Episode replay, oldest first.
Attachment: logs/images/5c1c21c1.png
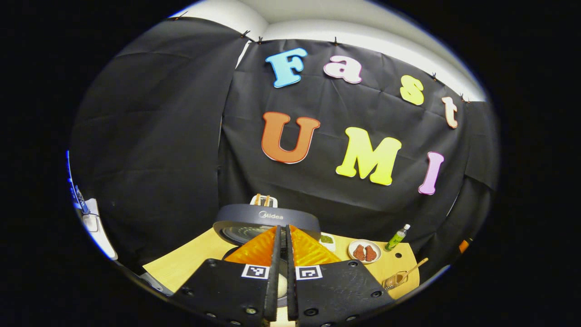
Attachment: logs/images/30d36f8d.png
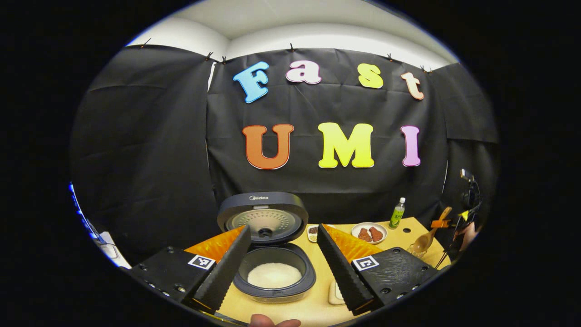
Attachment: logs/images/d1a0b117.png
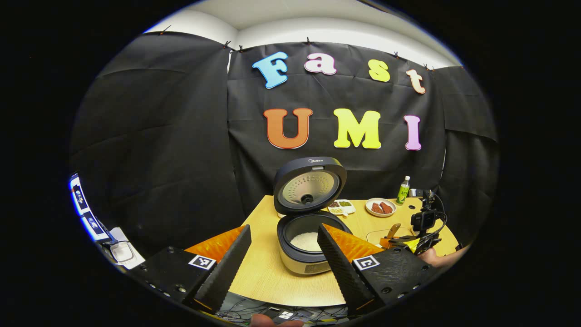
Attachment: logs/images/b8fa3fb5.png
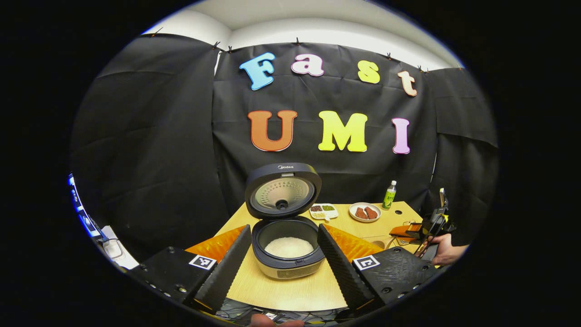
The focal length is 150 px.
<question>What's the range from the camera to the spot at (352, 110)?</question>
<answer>881 mm, roughly.</answer>
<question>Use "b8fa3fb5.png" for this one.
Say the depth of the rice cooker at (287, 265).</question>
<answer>279 mm or so.</answer>
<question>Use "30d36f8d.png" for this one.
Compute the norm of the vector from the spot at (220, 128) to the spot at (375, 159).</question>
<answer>About 1047 mm.</answer>
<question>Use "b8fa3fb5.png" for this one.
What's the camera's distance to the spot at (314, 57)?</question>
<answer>Estimated at 784 mm.</answer>
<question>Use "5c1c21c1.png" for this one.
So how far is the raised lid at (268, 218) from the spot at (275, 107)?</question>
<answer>They're about 755 mm apart.</answer>
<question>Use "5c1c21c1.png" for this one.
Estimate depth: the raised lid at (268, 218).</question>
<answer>Close to 195 mm.</answer>
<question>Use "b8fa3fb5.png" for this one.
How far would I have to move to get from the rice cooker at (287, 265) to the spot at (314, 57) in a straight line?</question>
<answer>My estimate is 1308 mm.</answer>
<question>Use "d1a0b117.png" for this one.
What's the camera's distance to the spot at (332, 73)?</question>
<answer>About 812 mm.</answer>
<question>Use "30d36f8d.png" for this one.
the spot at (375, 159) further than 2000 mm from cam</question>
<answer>No.</answer>
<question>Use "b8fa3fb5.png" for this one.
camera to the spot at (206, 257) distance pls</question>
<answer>It's about 71 mm away.</answer>
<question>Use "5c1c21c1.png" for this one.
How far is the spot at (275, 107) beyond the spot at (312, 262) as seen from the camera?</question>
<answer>by 704 mm</answer>
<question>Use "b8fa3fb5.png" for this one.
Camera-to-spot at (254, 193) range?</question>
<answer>Roughly 379 mm from the viewpoint.</answer>
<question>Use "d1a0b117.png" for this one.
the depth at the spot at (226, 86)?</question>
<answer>The spot at (226, 86) sits about 849 mm away.</answer>
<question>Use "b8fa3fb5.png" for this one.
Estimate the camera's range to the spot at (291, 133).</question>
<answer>Depth: 927 mm.</answer>
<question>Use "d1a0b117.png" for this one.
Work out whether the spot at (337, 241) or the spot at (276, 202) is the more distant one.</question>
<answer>The spot at (276, 202) is further away.</answer>
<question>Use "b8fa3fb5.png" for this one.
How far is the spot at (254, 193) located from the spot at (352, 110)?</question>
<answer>It's about 898 mm.</answer>
